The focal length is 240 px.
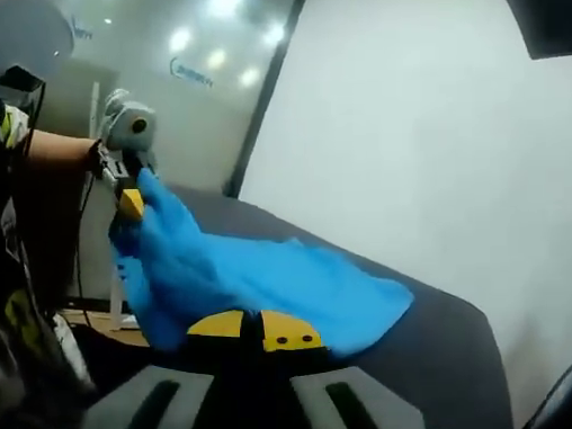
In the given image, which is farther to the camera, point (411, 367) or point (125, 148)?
point (125, 148)

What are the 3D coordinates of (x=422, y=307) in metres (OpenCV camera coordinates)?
(0.277, 0.187, 0.391)

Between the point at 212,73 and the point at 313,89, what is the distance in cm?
50.6

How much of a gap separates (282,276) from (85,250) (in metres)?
1.040

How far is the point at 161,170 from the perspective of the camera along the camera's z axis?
100.1cm

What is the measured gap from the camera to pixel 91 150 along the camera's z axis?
28.4 centimetres

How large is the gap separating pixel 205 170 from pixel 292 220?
528mm

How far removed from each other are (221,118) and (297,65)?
20.23 inches

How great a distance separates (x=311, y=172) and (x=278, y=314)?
3.008 ft

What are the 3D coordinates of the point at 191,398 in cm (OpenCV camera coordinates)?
(-2.2, 4.8, 4.4)

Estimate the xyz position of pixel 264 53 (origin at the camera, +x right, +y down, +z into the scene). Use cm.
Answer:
(-10.1, -91.9, 112.8)

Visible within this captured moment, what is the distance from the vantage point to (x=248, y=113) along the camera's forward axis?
120.9 cm

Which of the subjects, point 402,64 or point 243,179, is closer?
point 402,64

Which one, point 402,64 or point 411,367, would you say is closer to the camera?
point 411,367

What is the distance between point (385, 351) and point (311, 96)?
1077mm

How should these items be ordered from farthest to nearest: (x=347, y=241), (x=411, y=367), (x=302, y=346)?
1. (x=347, y=241)
2. (x=411, y=367)
3. (x=302, y=346)

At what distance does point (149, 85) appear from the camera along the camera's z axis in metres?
0.798

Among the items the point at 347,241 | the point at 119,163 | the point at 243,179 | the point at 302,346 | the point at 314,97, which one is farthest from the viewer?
the point at 243,179

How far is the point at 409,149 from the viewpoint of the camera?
71.7cm

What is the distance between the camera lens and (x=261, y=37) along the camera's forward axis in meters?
1.078

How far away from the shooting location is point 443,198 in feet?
2.069

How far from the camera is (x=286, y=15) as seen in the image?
1120mm

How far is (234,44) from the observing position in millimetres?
989
